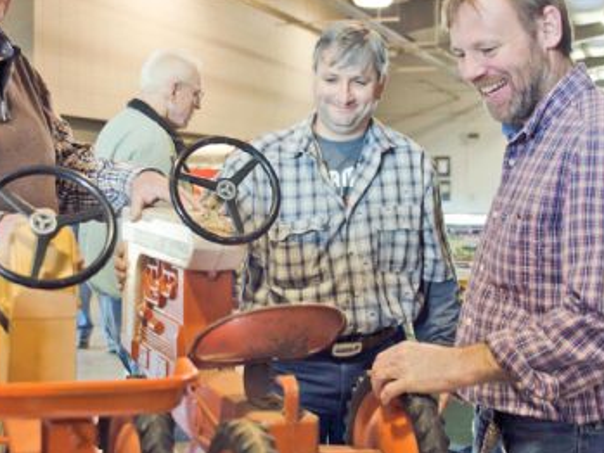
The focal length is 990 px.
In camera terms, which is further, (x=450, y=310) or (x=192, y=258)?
(x=450, y=310)

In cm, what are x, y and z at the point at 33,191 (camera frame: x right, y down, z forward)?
(-48, -6, 176)

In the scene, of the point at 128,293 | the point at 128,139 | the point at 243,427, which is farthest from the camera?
the point at 128,139

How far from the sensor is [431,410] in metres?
1.60

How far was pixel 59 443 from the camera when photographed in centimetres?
117

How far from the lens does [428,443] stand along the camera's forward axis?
156cm

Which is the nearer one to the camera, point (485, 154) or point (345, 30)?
point (345, 30)

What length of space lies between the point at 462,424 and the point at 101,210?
236cm

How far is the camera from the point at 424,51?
16.1 m

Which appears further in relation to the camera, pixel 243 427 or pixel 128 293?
pixel 128 293

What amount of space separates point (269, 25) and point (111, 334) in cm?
1181

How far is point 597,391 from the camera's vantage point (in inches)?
61.2

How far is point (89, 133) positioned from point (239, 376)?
9.29m

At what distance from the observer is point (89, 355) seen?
665 centimetres

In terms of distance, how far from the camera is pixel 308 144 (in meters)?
2.35

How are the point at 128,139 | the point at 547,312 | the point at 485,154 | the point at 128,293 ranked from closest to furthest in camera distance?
the point at 547,312 → the point at 128,293 → the point at 128,139 → the point at 485,154

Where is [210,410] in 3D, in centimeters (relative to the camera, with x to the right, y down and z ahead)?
(-16, 32, 170)

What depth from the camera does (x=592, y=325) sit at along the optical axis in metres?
1.41

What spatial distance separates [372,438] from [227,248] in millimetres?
427

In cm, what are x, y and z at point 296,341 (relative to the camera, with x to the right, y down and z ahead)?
(-1, 19, 162)

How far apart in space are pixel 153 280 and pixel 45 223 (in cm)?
88

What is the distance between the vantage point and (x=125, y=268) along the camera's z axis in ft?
7.45

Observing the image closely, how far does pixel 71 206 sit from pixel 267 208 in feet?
1.62
